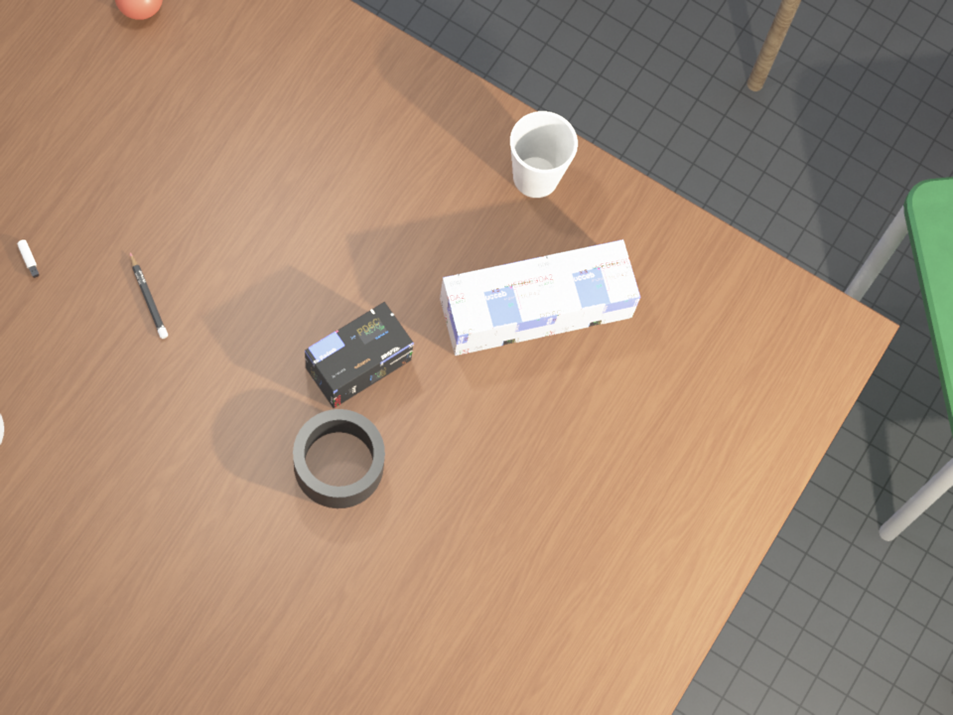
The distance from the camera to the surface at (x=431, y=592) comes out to 7.2 ft.
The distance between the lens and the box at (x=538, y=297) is 7.3 ft.
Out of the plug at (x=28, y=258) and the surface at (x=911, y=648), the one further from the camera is the surface at (x=911, y=648).
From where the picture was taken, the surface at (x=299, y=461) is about 7.1 ft away.
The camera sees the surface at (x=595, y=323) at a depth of 7.5 ft.
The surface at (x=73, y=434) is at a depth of 7.3 ft.
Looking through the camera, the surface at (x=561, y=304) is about 7.3 ft away.
